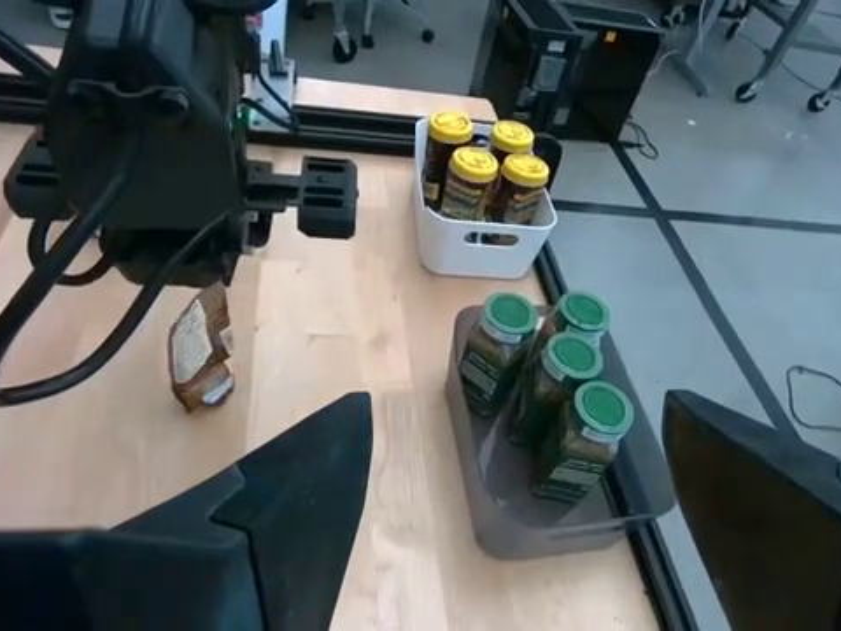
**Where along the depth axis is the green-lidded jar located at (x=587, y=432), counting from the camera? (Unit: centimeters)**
39.3

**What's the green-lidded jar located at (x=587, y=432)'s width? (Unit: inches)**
1.9

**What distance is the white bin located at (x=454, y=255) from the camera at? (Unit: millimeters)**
596

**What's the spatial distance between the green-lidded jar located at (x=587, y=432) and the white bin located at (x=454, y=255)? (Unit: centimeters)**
26.7

